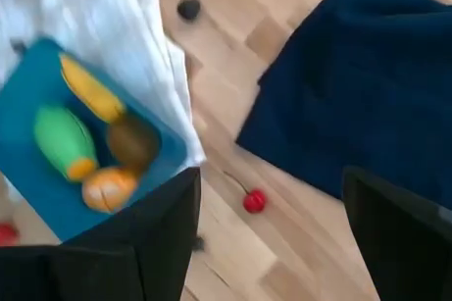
[INFO] wrist-cam vertical offset from the gripper's centerline to the small red cherry at x=255, y=199: 11.4 cm down
[INFO] TCP to the small red cherry at x=255, y=199 along tool axis: 16.0 cm
